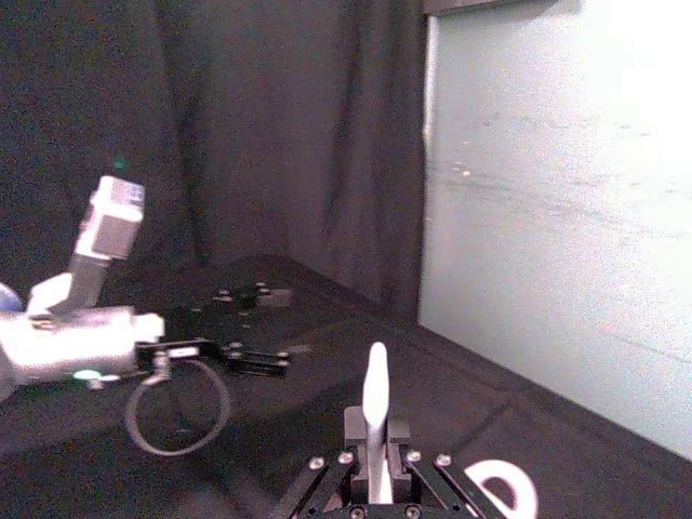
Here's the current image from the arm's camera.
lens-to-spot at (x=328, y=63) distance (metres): 0.826
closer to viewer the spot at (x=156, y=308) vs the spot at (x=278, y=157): spot at (x=156, y=308)
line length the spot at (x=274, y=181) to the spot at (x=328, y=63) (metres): 0.255
